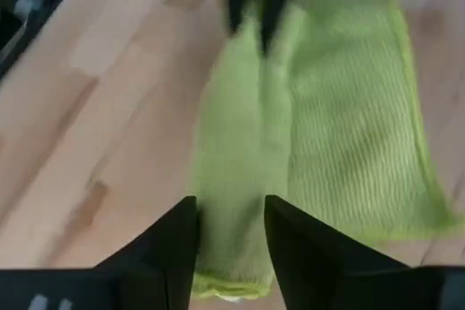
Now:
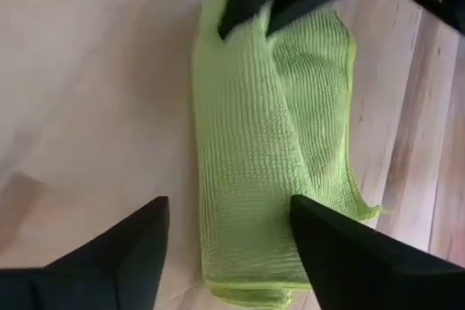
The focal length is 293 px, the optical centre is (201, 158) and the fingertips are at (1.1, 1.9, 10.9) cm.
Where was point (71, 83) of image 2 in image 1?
[135, 118]
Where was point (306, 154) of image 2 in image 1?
[334, 148]
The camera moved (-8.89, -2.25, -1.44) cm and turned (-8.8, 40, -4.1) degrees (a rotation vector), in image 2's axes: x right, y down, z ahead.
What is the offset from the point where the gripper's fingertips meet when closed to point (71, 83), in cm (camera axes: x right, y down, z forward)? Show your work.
In image 1: (135, 118)
Lens distortion: small
Without the rotation = (135, 118) rotated by (8.8, -40, 4.1) degrees = (-189, 9)
Shift in x = -189 - 71 = -260 px
Pixels from centre = -189 - 201 = -390 px
Depth = (focal length * move right - pixels from centre * move ahead) / shift = (293 * (-8.89) - (-390) * (-1.44)) / (-260) = (-2604.77 - 561.6) / (-260) = -3166.37 / (-260) = 12.2 cm
Right of the camera = (x - centre x) * depth / focal length = (71 - 201) * 12.2 / 293 = -5.4 cm
Down from the camera = (y - centre y) * depth / focal length = (83 - 158) * 12.2 / 293 = -3.1 cm
Offset = (right, down, depth) - fingertips = (-5.4, -3.1, 12.2) - (1.1, 1.9, 10.9) = (-6.5, -5.0, 1.3) cm
Between the fingers? no
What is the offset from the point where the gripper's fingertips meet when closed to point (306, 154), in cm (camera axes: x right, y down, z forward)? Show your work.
In image 1: (334, 148)
Lens distortion: small
Without the rotation = (334, 148) rotated by (8.8, -40, 4.1) degrees = (121, 104)
Shift in x = 121 - 306 = -185 px
Pixels from centre = 121 - 201 = -80 px
Depth = (focal length * move right - pixels from centre * move ahead) / shift = (293 * (-8.89) - (-80) * (-1.44)) / (-185) = (-2604.77 - 115.2) / (-185) = -2719.97 / (-185) = 14.7 cm
Right of the camera = (x - centre x) * depth / focal length = (306 - 201) * 14.7 / 293 = 5.3 cm
Down from the camera = (y - centre y) * depth / focal length = (154 - 158) * 14.7 / 293 = -0.2 cm
Offset = (right, down, depth) - fingertips = (5.3, -0.2, 14.7) - (1.1, 1.9, 10.9) = (4.2, -2.1, 3.8) cm
Between the fingers? no
